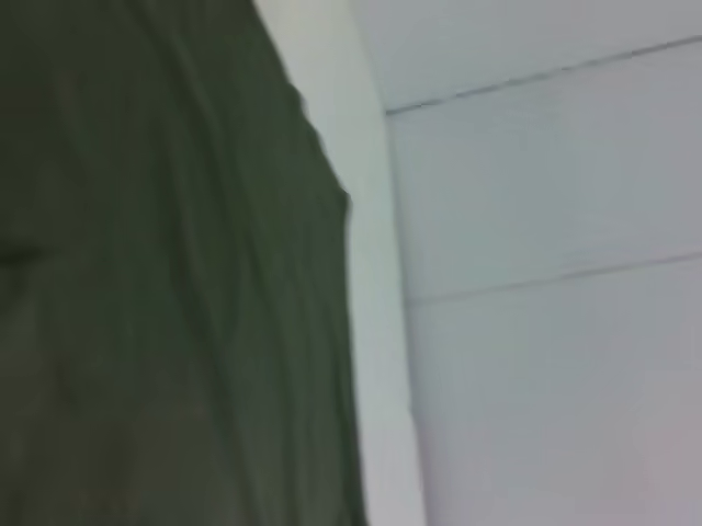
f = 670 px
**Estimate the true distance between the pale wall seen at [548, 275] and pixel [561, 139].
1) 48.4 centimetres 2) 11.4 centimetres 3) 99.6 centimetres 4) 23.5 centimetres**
4) 23.5 centimetres

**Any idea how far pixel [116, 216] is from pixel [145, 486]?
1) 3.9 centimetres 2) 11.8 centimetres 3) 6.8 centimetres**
2) 11.8 centimetres

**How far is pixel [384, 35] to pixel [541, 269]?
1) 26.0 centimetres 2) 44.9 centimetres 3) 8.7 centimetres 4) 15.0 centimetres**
2) 44.9 centimetres

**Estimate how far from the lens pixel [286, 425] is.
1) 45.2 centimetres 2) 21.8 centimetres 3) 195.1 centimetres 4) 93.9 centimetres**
1) 45.2 centimetres

